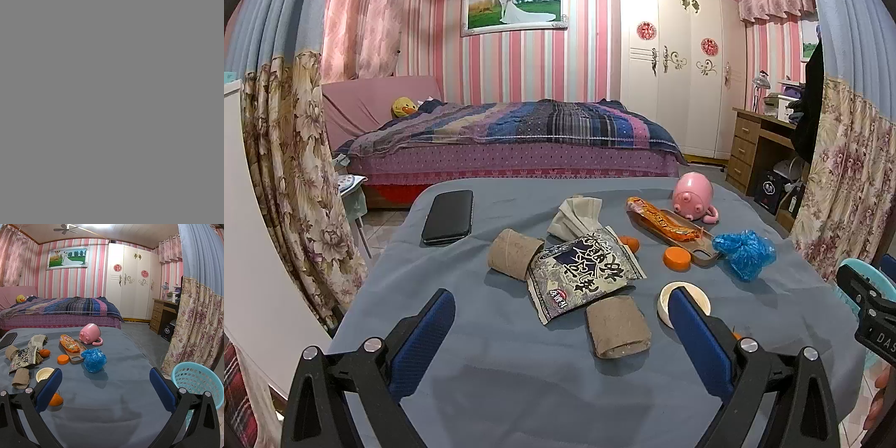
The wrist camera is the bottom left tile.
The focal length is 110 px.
Can I get the width of the pink mug at (89,334)?
roughly 92 millimeters
